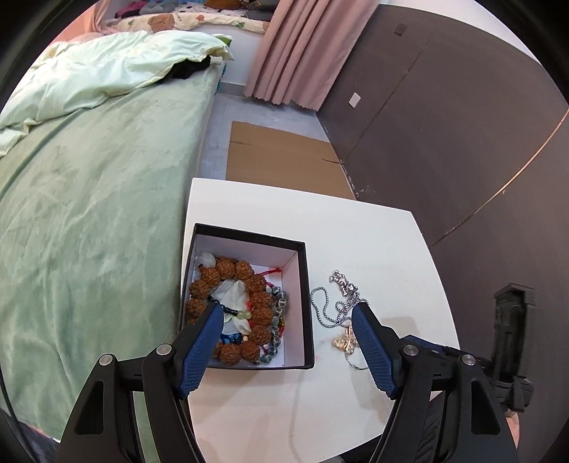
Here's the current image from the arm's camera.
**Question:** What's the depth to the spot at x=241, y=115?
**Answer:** 121.1 centimeters

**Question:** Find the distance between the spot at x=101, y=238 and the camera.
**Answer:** 18.3 centimeters

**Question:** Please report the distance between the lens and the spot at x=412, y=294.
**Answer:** 30.8 centimeters

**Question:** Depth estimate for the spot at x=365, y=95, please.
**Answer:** 100.1 centimeters

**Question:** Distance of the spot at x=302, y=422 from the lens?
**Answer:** 16.7 centimeters

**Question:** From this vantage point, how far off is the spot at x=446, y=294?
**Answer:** 60.9 centimeters

